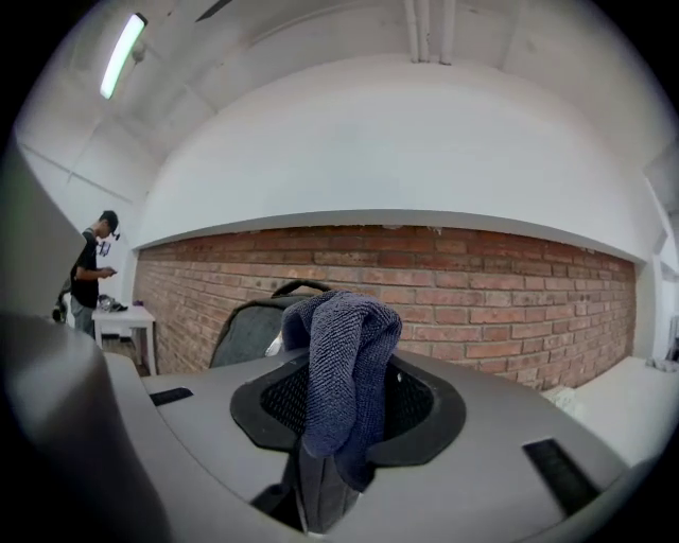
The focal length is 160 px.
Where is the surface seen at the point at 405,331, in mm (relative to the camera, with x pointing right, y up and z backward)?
(190, -195, -472)

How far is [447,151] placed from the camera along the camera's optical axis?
366 millimetres

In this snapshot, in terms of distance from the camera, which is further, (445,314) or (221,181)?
(221,181)

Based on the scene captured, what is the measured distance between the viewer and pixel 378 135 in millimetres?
427

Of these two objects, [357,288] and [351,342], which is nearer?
[351,342]

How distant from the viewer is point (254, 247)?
67.1cm

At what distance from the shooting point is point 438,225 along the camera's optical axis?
444 mm

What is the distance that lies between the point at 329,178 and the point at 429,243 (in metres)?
0.383

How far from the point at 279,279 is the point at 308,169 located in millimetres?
420

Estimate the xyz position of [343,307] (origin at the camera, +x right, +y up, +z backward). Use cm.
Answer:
(-0.1, -1.9, -8.2)

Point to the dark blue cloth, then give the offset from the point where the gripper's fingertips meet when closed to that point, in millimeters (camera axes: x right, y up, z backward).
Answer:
(340, 371), offset (4, 5, 38)

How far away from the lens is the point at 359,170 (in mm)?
428

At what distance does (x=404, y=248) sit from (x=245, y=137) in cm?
98.8

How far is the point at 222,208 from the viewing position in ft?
1.882

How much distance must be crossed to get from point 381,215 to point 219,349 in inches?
19.57

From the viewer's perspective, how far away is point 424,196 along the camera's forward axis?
1.232ft

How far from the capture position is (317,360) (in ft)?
0.236
